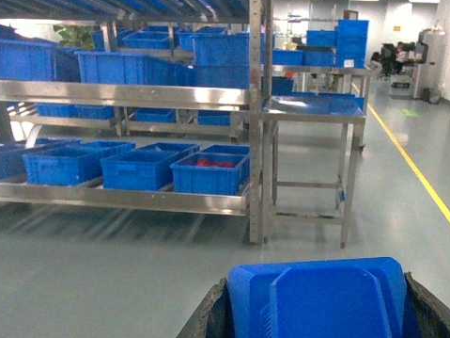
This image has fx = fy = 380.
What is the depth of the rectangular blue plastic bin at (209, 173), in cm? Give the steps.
Actual span ≈ 35.1 cm
Edge pixels: (173, 171), (240, 175)
Span in pixels = √((240 - 173)² + (175 - 171)²) = 67 px
Distance = focal length × actual span / span in pixels = 380 × 35.1 / 67 = 199.1 cm
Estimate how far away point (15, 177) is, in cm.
216.8
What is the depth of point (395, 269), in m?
0.087
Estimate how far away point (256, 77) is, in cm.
186.1
